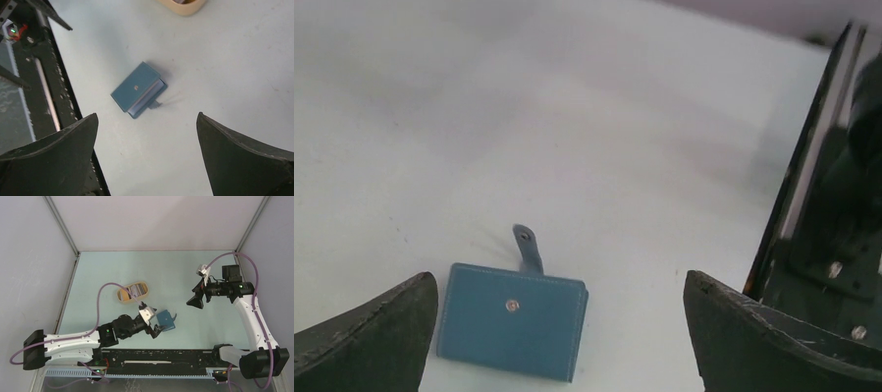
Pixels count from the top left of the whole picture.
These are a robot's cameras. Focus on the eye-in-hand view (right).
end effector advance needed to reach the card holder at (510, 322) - 7 cm
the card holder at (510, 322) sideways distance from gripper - 4 cm to the left
